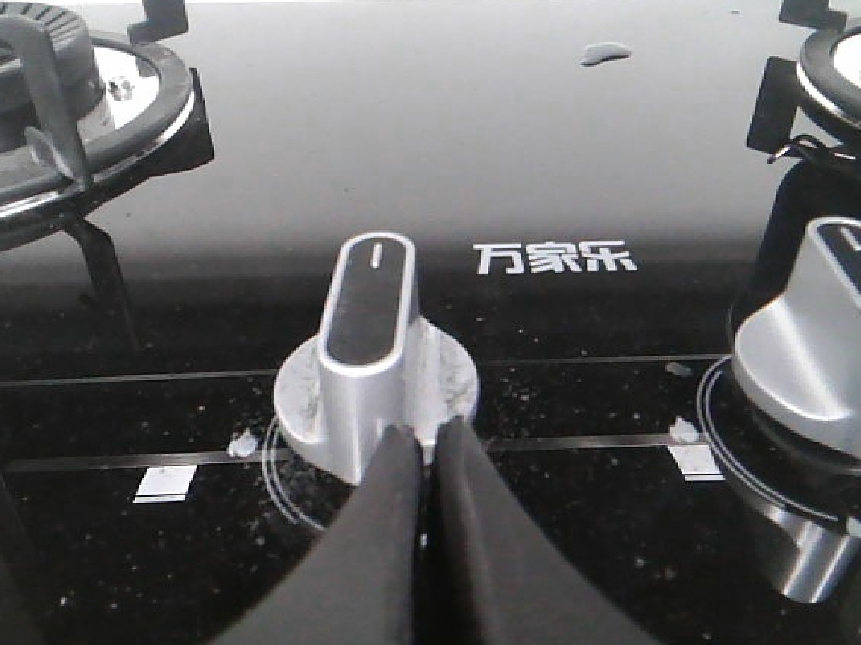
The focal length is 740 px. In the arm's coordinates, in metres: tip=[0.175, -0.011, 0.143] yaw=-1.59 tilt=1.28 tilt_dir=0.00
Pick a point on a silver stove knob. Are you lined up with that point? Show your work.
Silver stove knob: pixel (372, 352)
Where the gripper would land, going straight down: (430, 601)
Error right in the image ≈ -0.008 m
Error up in the image ≈ 0.023 m
Image right, in the arm's axes = (cos(yaw), sin(yaw)) = (cos(-1.59), sin(-1.59)) = (-0.019, -1.000)
Image up, in the arm's axes = (-sin(yaw), cos(yaw)) = (1.000, -0.019)
Move = error right × image right + error up × image up = -0.008 × (-0.019, -1.000) + 0.023 × (1.000, -0.019) = (0.023, 0.008) m
New position = tip + move = (0.175, -0.011) + (0.023, 0.008) = (0.198, -0.003) m
Length of the move = √(0.023² + 0.008²) = 0.024 m
Lined up (within 0.02 m)? 0.024 ≥ 0.02, so no
